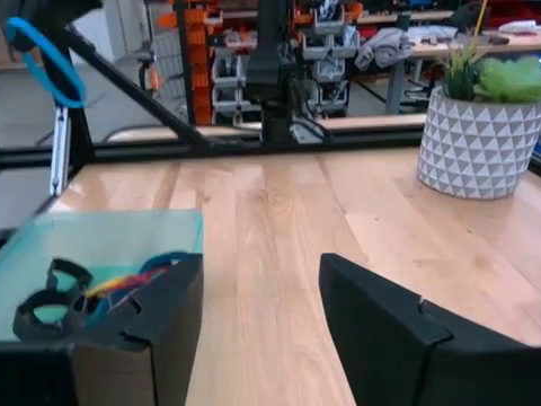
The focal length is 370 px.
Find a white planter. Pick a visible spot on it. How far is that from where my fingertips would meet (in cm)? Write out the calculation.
Where the fingertips would meet: pixel (260, 267), depth ≈ 10.9 cm
White planter: pixel (479, 139), depth ≈ 44.3 cm
Ahead = object depth − fingertip depth = 44.3 − 10.9 = 33.4 cm
Right of the fingertips ≈ 30.0 cm
Down from the fingertips ≈ -9.9 cm
Total distance = √(ahead² + right² + down²) = √(33.4² + 30.0² + (-9.9)²) = 46.0 cm
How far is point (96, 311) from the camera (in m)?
0.30
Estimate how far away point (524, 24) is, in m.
2.41
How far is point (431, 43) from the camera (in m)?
2.07
